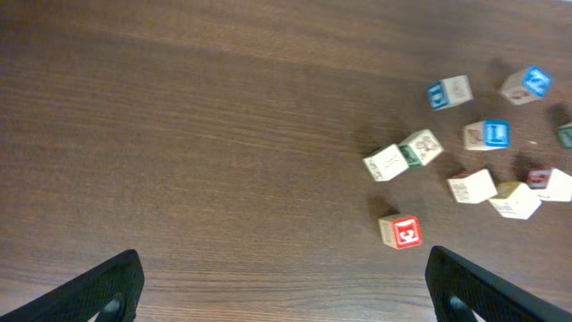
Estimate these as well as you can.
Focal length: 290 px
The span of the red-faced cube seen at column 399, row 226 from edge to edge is 4.1 centimetres.
